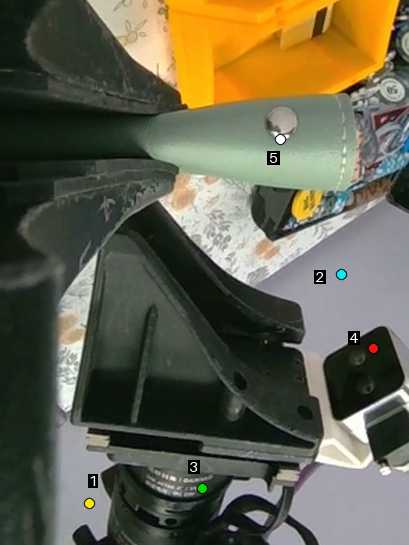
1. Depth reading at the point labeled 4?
~302 mm
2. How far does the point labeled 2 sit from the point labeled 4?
~677 mm
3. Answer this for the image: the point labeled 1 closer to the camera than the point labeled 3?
no
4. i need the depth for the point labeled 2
~964 mm
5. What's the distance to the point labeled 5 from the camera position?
~121 mm
